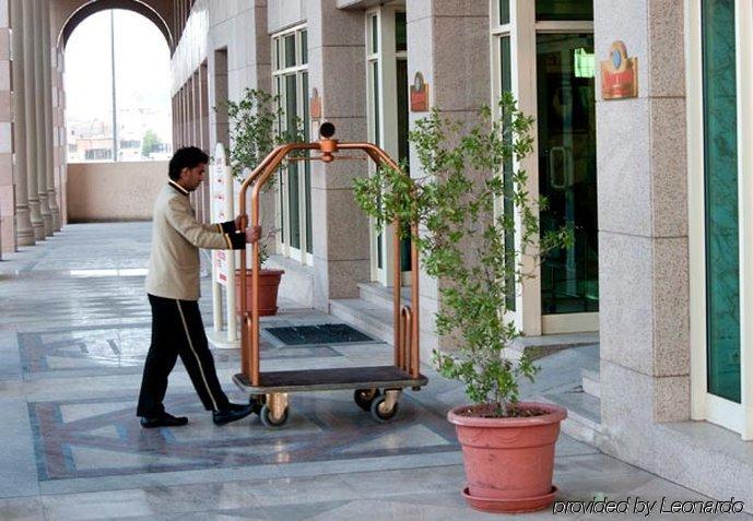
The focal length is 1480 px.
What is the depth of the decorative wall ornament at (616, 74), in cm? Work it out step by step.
Edges: (617, 40), (619, 100)
True size ≈ 31.1 cm
Apparent size = √((619 − 617)² + (100 − 40)²) = 60 px
Depth = focal length × true size / apparent size = 1480 × 31.1 / 60 = 767.1 cm
